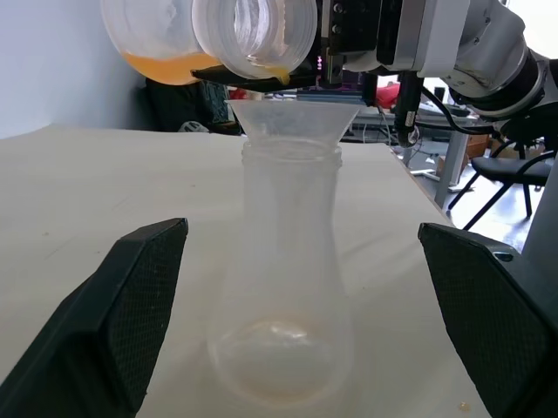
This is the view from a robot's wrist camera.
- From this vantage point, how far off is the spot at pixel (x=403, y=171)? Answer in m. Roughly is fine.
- 0.61 m
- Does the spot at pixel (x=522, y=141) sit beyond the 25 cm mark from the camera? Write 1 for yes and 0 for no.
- 1
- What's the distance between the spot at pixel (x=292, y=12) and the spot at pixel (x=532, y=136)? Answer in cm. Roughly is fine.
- 30 cm
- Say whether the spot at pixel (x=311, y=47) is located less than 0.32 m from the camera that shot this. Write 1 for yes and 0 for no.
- 1
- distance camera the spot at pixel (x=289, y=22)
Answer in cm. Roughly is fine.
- 16 cm
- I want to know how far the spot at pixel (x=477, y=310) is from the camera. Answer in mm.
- 73 mm
